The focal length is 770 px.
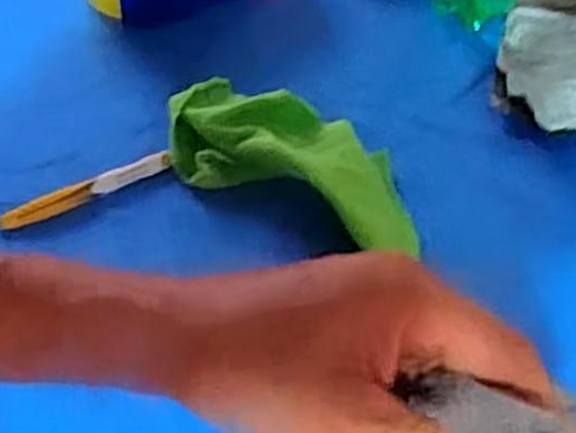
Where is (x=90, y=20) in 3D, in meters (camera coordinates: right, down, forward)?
(-0.153, -0.152, 0.575)

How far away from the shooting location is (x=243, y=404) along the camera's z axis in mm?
253

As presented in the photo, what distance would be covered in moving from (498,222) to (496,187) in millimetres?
24

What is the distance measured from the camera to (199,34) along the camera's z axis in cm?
56.1

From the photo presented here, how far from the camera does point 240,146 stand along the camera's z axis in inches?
18.69

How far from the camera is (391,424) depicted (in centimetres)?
24.7

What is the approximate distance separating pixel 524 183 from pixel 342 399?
1.043 feet

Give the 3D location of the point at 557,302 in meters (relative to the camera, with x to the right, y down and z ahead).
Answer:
(0.156, 0.049, 0.488)

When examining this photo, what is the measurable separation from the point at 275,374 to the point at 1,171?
0.312 m

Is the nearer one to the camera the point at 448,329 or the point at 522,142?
the point at 448,329

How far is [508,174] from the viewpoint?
52.6 cm

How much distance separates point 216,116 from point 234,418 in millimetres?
265

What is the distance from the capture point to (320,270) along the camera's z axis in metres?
0.261

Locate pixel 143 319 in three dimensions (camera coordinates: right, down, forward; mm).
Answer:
(-49, 35, 261)

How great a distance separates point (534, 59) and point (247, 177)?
0.222 m

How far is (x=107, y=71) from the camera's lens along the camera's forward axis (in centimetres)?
54.4

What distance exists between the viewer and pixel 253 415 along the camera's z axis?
253 mm

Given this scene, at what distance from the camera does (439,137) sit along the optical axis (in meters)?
0.532

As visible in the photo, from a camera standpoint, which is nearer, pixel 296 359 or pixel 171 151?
pixel 296 359

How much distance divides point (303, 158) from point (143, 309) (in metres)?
0.229
